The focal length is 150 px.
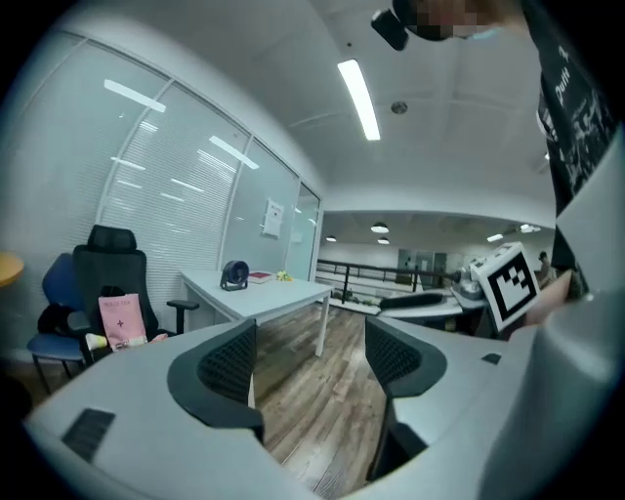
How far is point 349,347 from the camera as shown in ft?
5.277

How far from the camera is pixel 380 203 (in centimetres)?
275.9

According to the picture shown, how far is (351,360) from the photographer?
52.41 inches

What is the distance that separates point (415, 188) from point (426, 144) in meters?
0.950

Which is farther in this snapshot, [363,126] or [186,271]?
[363,126]

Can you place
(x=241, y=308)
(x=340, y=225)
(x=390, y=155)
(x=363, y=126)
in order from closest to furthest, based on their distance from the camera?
(x=241, y=308) → (x=363, y=126) → (x=390, y=155) → (x=340, y=225)

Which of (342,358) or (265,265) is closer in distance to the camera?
(342,358)

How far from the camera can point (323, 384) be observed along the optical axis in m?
0.976

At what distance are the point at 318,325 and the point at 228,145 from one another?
8.756 feet

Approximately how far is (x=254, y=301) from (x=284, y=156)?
7.192ft

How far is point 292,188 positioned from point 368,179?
1.749 metres

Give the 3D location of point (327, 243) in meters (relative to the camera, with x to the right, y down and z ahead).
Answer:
(0.633, -0.258, 5.910)

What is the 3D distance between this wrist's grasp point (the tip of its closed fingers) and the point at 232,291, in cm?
88.1

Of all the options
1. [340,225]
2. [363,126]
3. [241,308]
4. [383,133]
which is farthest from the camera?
[340,225]

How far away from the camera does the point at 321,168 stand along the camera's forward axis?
312.5 cm

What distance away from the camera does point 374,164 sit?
9.579 ft

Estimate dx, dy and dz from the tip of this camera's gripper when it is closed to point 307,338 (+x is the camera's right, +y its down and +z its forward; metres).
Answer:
(-0.068, 1.081, 1.625)

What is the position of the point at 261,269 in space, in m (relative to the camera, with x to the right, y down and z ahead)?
(-0.680, 0.256, 1.925)

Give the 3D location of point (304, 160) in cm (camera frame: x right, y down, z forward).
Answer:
(-14.3, -167.6, 252.5)

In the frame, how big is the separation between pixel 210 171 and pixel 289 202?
129.6 cm

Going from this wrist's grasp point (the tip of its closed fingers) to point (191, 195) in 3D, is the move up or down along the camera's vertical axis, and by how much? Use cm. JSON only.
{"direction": "up", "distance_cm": 54.3}

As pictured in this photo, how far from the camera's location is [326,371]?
3.754 ft

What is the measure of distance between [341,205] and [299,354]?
2.875m

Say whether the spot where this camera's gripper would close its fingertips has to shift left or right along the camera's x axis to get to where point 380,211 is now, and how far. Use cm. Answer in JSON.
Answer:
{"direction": "right", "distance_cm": 137.9}

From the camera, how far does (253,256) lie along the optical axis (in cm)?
179.7

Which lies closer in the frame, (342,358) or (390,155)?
(342,358)

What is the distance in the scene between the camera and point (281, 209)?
85.41 inches
